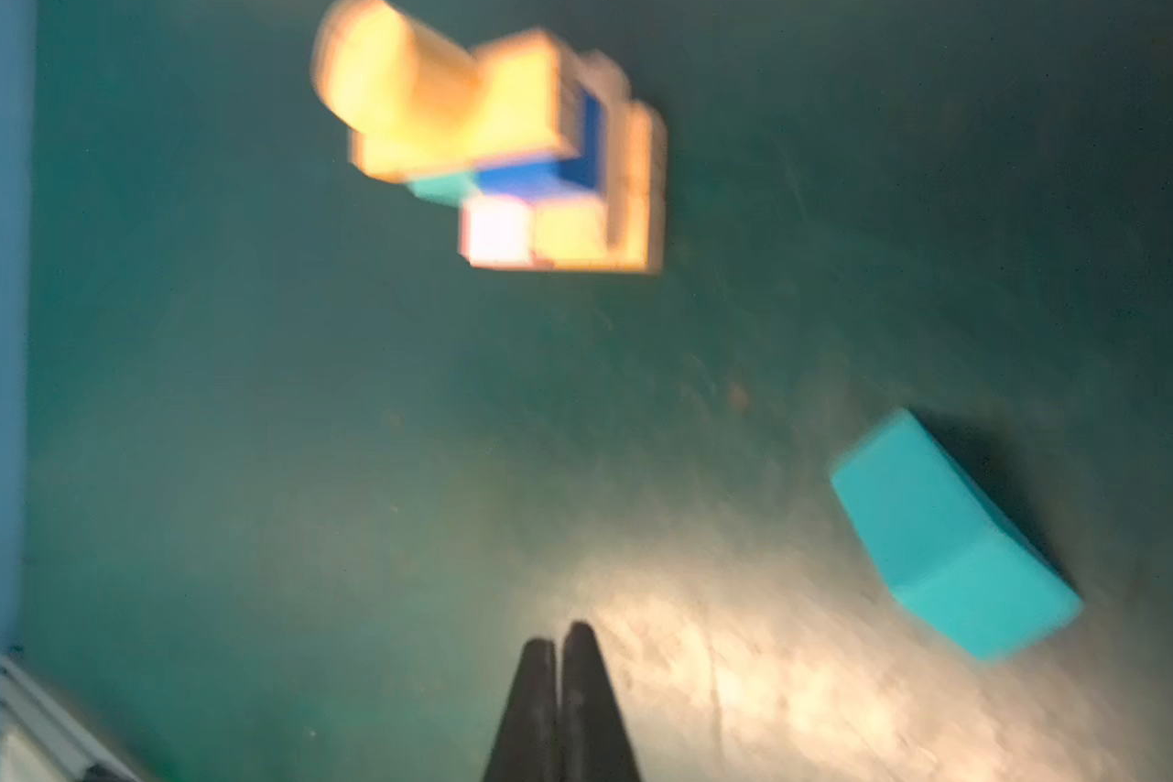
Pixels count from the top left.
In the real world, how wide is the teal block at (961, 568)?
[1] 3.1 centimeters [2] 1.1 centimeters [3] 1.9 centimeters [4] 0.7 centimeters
1
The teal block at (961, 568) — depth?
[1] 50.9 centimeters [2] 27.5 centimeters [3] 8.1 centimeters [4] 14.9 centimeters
4
